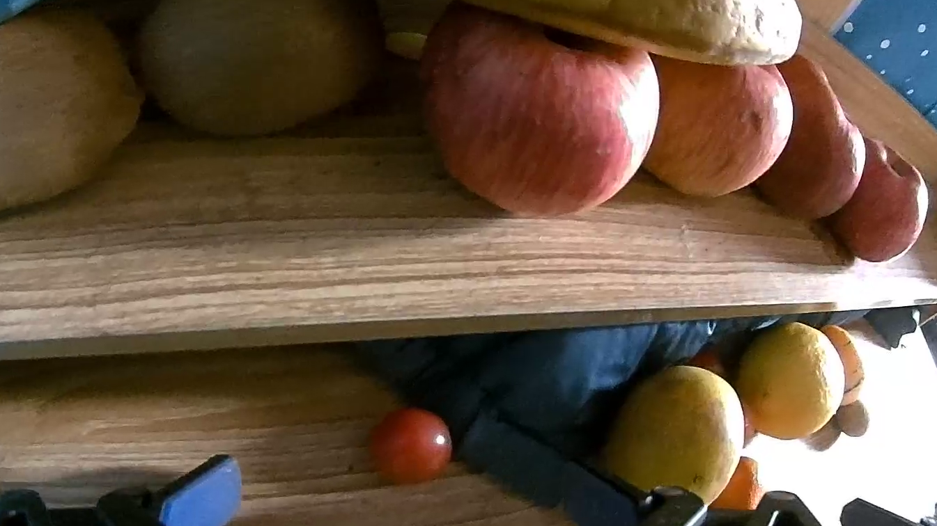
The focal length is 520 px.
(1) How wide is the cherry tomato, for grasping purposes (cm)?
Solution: 3
